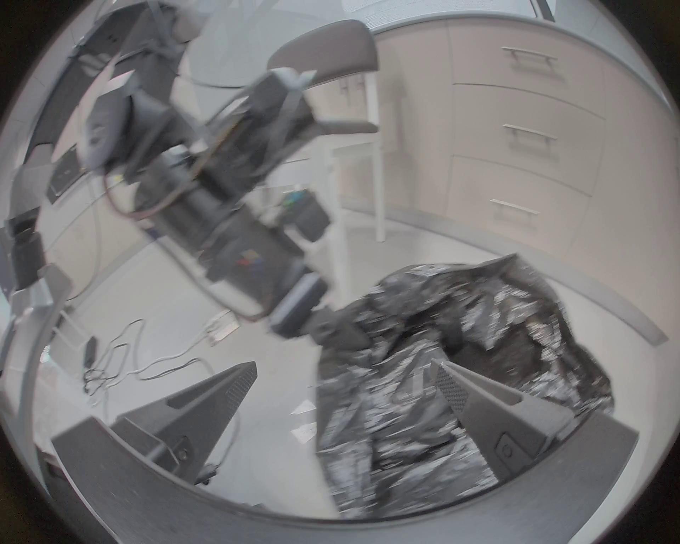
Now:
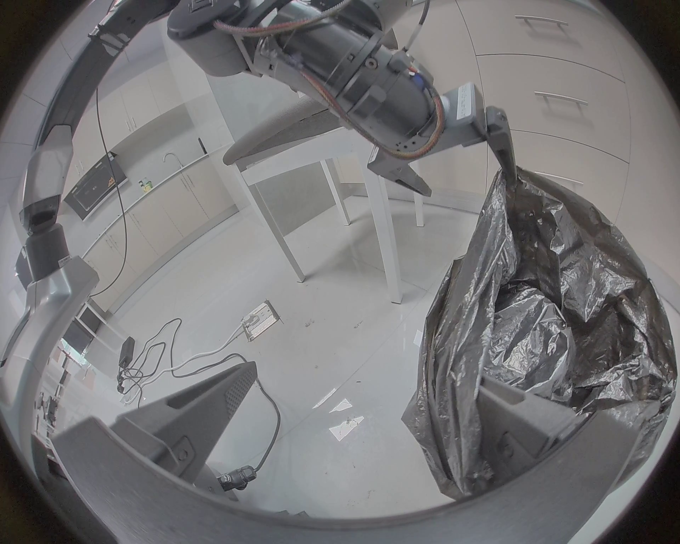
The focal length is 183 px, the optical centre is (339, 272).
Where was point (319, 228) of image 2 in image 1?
hidden
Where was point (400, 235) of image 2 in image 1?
[360, 249]
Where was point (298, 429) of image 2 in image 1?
[258, 430]
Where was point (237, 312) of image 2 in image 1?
[200, 316]
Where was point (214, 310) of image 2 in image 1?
[177, 313]
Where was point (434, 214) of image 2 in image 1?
[396, 230]
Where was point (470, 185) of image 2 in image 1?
[430, 207]
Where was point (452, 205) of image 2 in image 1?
[413, 223]
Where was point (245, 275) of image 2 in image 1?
hidden
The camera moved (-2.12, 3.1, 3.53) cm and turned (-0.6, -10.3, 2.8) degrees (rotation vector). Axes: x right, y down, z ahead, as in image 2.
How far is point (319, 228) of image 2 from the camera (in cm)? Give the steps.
Same point in image 1: hidden, so can't triangulate
Estimated depth ~ 89.8 cm
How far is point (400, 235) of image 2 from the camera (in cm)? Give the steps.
Same point in image 1: (360, 249)
Lens distortion: small
Without the rotation = (360, 249) rotated by (0.6, 10.3, -2.8) degrees = (393, 244)
Shift in y = 244 - 235 = 9 px, too small to triangulate
Estimated depth ~ 66.0 cm
